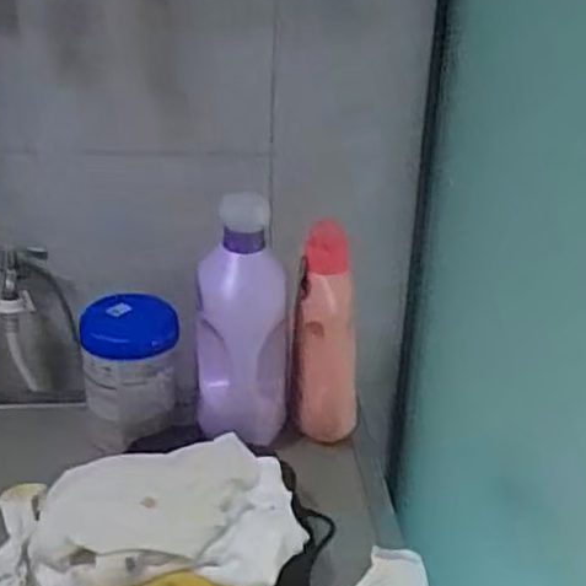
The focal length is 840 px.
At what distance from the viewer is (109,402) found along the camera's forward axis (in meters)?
1.136

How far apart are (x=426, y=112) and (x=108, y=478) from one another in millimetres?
657

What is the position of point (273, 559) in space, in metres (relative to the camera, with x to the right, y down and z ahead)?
(-0.020, 0.276, 0.863)

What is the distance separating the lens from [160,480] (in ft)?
3.130

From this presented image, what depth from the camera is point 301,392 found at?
45.12 inches

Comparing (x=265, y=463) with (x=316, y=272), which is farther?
(x=316, y=272)

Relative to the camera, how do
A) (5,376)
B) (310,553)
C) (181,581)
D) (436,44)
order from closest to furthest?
(181,581) < (310,553) < (436,44) < (5,376)

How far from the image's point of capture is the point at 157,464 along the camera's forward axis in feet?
3.287

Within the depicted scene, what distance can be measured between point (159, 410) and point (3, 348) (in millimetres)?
270

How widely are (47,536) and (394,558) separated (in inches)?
15.06

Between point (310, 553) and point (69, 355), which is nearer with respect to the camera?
point (310, 553)

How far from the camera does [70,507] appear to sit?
0.938 meters

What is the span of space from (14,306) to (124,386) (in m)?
0.242

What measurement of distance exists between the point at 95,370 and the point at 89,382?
0.031m

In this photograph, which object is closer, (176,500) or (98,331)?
(176,500)

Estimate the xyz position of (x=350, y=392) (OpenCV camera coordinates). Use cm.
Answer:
(7.9, 13.7, 114.7)

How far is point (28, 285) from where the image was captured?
1.247 m

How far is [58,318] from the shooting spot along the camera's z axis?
128.2 centimetres

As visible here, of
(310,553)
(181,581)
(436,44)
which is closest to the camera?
(181,581)

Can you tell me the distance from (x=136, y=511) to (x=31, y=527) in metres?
0.149

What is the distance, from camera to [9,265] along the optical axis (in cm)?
122.3

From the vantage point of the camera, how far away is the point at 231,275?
42.93 inches

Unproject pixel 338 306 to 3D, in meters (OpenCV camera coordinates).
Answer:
(0.063, 0.019, 1.165)
